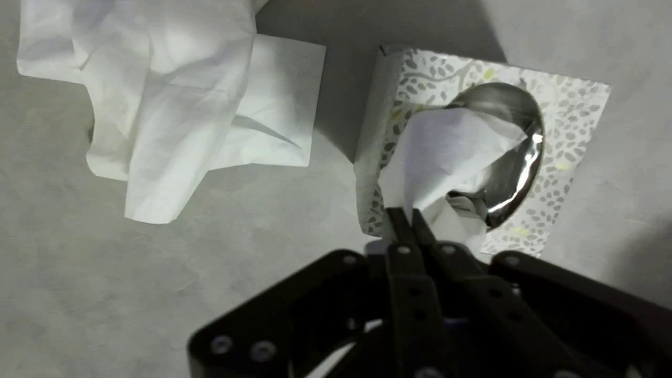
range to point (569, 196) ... 358 millimetres
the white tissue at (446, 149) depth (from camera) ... 170 millimetres
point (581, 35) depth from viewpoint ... 307 millimetres
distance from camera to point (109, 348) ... 456 millimetres
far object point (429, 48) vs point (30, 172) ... point (30, 172)
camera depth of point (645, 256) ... 377 millimetres
